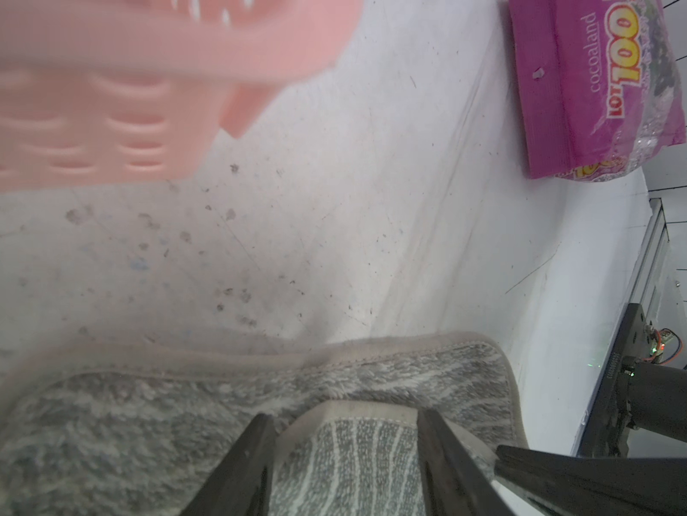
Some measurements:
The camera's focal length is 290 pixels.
Need to know the nearer one: pixel (82, 482) or pixel (453, 232).
Options: pixel (82, 482) | pixel (453, 232)
Answer: pixel (82, 482)
Any idea how far pixel (453, 232) is from pixel (529, 99)?
Options: 23.4 centimetres | 49.4 centimetres | 11.1 centimetres | 5.3 centimetres
Answer: 11.1 centimetres
Judging by depth only, is pixel (529, 99) nearer to the viewer than pixel (545, 446)?
Options: Yes | No
Answer: Yes
distance pixel (82, 482) and pixel (545, 446)
Options: 30.2 centimetres | 20.3 centimetres
Answer: 30.2 centimetres
closest to cam between pixel (217, 385) and pixel (328, 73)?
Options: pixel (217, 385) | pixel (328, 73)
Answer: pixel (217, 385)
How far away does pixel (250, 244) sit from the point where this was shot?
Options: 10.6 centimetres | 18.4 centimetres | 6.1 centimetres | 31.8 centimetres
Answer: 10.6 centimetres
Estimate the real-world distance between pixel (328, 73) and pixel (250, 244).
Options: 7.8 centimetres | 4.6 centimetres
Answer: 7.8 centimetres
